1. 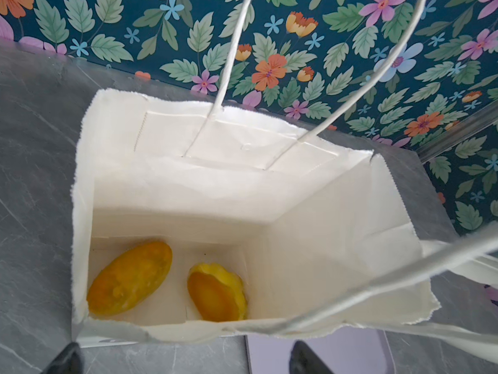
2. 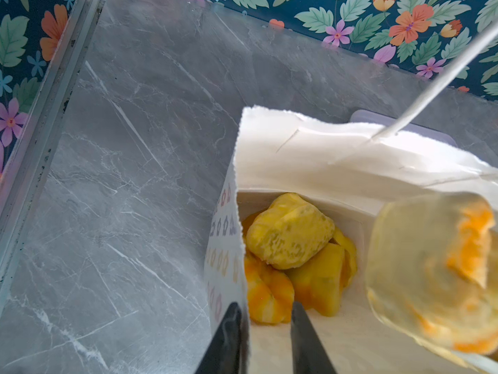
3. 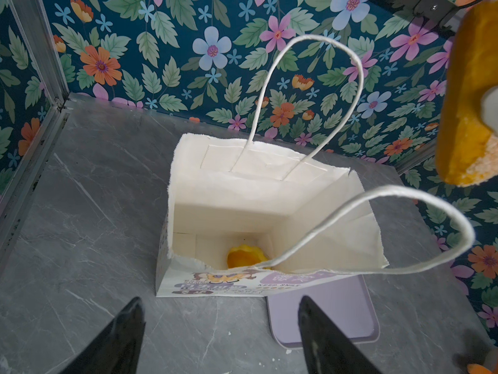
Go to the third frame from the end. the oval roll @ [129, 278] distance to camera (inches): 11.9
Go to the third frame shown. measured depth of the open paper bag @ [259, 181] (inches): 10.5
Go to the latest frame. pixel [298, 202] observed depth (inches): 12.4
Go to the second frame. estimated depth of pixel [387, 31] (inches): 17.8
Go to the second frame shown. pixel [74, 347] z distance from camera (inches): 11.6
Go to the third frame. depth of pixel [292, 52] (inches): 20.4
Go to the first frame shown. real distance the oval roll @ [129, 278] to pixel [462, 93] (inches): 34.3
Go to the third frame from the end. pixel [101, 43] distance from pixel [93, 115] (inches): 17.1
